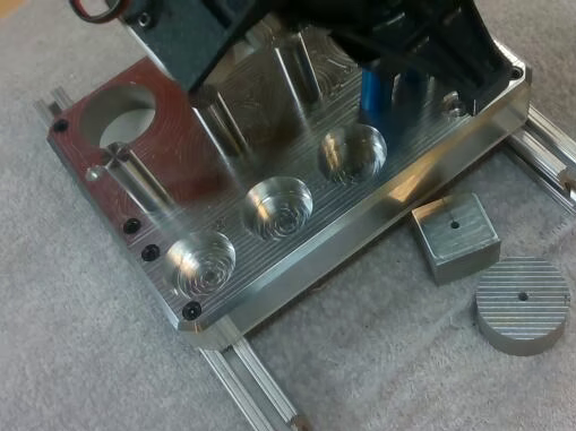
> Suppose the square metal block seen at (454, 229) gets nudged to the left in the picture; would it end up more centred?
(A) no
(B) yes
(B)
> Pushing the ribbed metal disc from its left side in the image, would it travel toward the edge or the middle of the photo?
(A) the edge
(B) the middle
(A)
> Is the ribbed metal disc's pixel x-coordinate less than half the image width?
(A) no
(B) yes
(A)
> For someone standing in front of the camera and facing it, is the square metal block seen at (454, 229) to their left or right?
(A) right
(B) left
(B)
